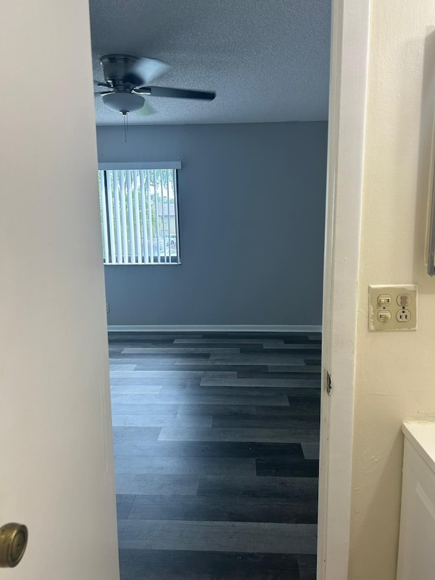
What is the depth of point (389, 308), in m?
0.993
